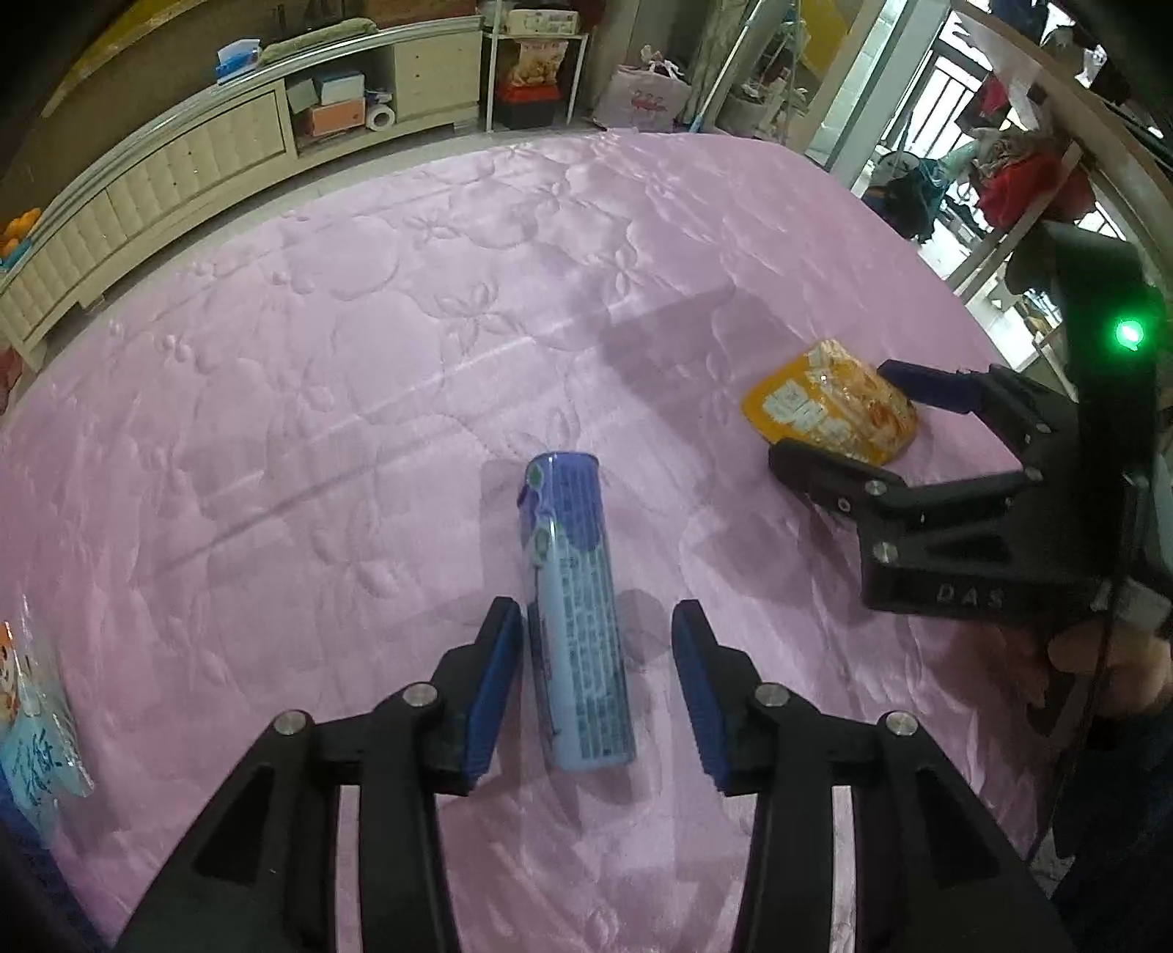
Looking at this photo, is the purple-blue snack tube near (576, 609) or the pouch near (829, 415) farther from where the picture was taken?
the pouch
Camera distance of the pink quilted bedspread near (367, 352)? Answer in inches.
approximately 6.0 in
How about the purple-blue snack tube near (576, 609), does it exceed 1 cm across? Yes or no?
yes
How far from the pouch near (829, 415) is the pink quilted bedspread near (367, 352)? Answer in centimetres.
approximately 18.8 cm
